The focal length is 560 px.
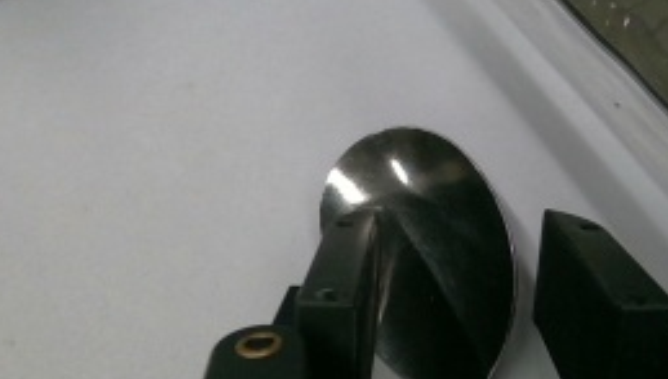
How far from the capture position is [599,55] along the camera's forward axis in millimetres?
132

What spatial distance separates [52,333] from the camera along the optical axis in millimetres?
119

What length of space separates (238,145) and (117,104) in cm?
3.5

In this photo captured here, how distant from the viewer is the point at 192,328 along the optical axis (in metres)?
0.115

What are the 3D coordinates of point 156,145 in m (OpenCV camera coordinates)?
(-0.041, -0.010, 0.139)

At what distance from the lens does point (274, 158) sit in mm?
132

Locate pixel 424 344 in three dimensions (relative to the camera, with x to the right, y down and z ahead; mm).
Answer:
(15, 25, 90)

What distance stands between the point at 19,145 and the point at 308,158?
0.234 feet

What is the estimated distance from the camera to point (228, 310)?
11.5 cm

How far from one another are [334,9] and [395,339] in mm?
96

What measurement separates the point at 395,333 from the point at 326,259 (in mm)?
23

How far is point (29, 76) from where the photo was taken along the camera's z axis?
0.157 m

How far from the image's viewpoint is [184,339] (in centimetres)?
11.4

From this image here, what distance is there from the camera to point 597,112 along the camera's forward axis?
4.87 inches

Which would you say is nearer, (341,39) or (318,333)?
(318,333)

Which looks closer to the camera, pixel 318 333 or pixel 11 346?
pixel 318 333

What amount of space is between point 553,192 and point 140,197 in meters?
0.092

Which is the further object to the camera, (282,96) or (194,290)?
(282,96)

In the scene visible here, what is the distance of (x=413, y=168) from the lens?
0.324 ft

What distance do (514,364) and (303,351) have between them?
0.048m

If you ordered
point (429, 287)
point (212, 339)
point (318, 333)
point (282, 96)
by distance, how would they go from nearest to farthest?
1. point (318, 333)
2. point (429, 287)
3. point (212, 339)
4. point (282, 96)

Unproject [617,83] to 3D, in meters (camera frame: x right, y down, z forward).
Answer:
(0.067, -0.025, 0.127)

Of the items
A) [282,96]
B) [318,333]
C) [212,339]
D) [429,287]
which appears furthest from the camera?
[282,96]
